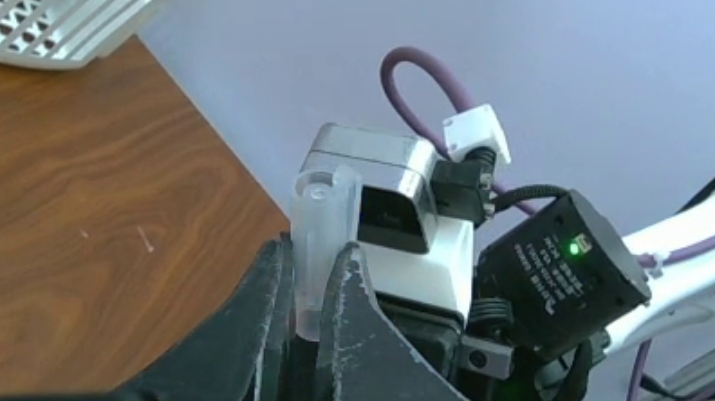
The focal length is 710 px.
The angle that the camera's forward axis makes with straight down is 69 deg.
